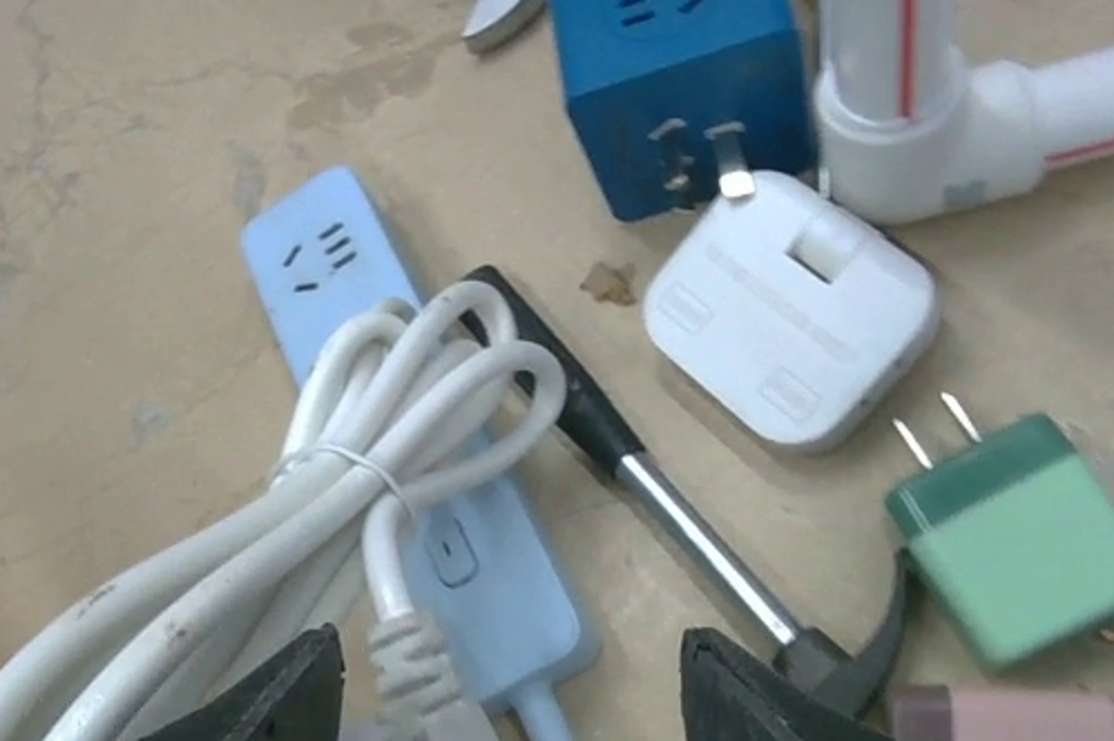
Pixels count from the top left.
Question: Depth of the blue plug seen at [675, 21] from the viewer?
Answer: 0.237 m

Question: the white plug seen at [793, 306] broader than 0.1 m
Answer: no

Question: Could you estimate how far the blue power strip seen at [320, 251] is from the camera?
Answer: 0.294 m

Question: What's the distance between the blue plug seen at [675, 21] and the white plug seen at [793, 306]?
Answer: 0.076 m

